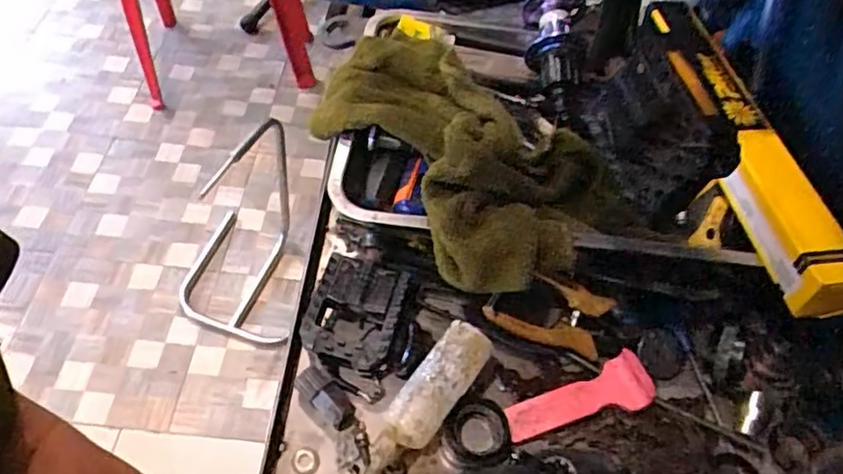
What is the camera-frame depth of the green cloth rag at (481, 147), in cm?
53.9
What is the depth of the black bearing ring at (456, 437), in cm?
49.1
